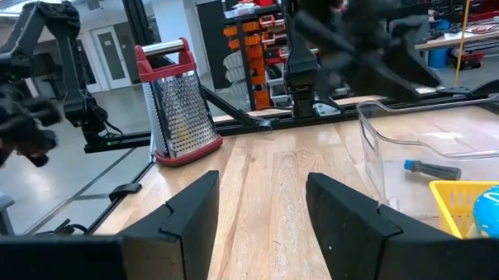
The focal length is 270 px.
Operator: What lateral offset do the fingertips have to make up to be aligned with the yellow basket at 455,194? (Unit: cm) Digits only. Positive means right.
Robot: +21.6
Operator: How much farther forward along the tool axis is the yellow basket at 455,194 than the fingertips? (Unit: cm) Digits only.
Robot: 13.8
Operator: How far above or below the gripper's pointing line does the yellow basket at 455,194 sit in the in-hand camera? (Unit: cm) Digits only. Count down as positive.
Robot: +9.7
